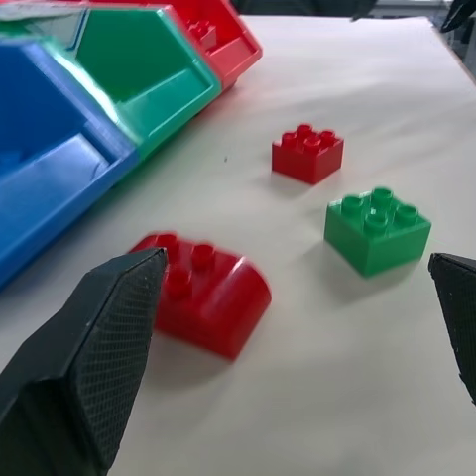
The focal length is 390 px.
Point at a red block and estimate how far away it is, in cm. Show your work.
Location: (215, 297)
Opposite edges: (175, 336), (213, 245)
Apparent size = √((213 - 175)² + (336 - 245)²) = 99 px
Physical size ≈ 3.3 cm
Distance = focal length × physical size / apparent size = 390 × 3.3 / 99 = 13.0 cm
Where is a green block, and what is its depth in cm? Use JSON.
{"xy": [378, 232], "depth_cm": 15.4}
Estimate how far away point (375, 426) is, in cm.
10.9
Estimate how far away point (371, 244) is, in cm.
15.1
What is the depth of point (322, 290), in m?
0.16
